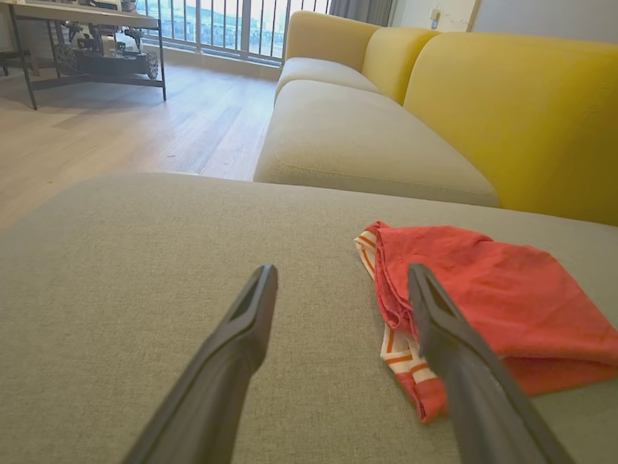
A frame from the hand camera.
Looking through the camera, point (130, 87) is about 2369mm away.
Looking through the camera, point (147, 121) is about 1821mm away.
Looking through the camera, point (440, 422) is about 205mm away.
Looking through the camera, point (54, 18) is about 1591mm away.
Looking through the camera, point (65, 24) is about 2348mm away.
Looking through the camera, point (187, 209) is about 392mm away.
